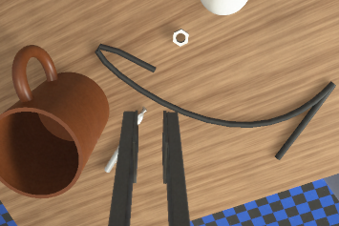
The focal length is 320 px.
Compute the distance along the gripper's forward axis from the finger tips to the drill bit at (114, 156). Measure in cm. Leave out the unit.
14.3
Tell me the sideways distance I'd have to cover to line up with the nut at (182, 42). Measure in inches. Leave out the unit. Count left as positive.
-1.1
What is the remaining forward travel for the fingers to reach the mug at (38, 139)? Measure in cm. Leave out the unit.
13.5
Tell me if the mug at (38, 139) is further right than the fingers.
No
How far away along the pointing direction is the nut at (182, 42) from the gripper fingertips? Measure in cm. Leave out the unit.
16.3
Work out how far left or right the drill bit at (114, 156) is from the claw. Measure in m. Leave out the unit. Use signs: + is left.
0.036
